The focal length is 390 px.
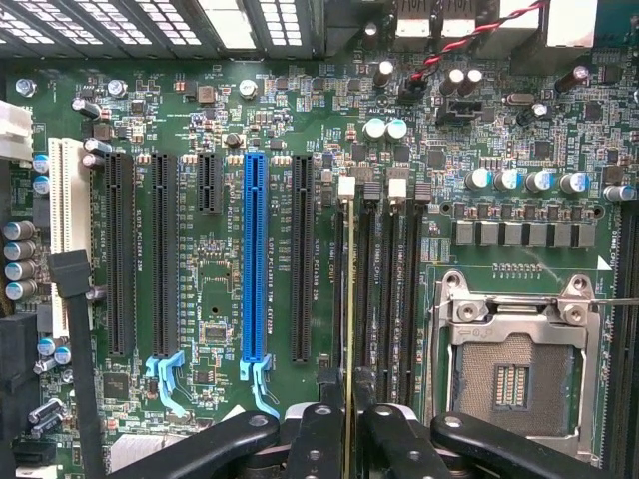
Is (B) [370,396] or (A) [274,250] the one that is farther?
(A) [274,250]

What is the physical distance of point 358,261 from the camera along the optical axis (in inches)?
6.84

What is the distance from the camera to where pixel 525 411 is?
0.176m

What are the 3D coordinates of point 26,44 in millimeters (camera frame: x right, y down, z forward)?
(-122, -83, 162)

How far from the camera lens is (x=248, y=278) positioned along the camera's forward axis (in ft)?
0.555

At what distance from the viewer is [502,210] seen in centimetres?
17.2

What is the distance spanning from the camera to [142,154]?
0.578 ft

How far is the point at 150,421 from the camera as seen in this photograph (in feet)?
0.606

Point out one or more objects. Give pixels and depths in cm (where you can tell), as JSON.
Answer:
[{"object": "ram", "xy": [348, 299]}, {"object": "open metal processor socket", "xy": [514, 368], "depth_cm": 17.5}]

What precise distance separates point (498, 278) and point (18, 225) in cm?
21.5

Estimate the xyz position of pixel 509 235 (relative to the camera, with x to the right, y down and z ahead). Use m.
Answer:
(0.082, -0.004, 0.167)

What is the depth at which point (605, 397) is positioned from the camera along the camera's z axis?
17.7 cm

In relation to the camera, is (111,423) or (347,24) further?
(111,423)

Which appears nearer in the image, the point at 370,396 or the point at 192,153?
the point at 370,396

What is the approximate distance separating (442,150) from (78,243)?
0.164 metres

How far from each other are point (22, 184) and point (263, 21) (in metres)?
0.133

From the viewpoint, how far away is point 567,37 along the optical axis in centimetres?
13.9

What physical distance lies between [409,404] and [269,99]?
0.492 feet
